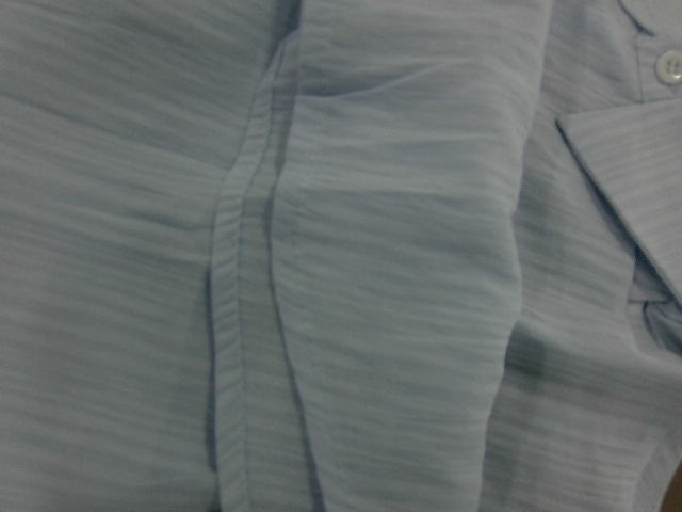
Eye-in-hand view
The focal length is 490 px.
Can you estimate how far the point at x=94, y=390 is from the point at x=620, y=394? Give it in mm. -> 158 mm.
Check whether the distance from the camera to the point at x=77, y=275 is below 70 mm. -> No.
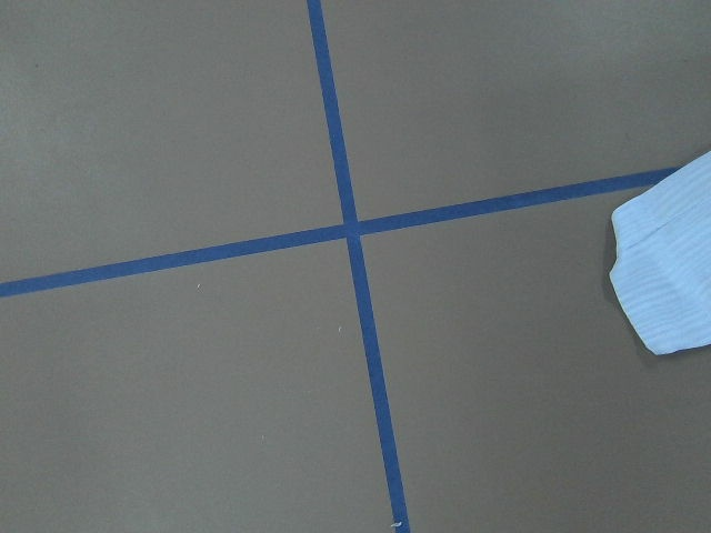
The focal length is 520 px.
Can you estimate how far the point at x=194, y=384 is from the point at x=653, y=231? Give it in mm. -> 332 mm.
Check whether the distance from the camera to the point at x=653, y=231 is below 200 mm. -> No.
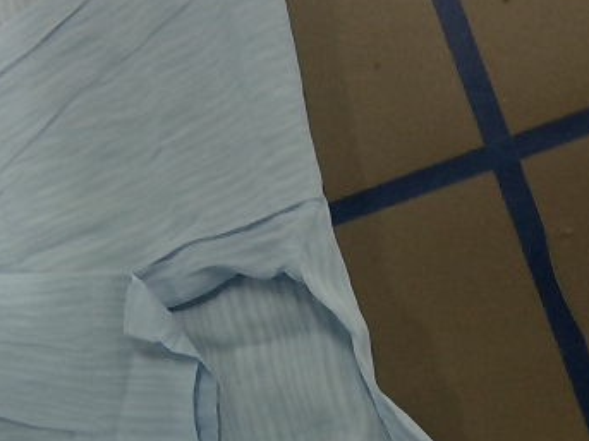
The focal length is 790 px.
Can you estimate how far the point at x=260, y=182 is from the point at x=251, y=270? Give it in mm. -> 36 mm.
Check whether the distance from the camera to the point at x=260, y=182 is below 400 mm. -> Yes.
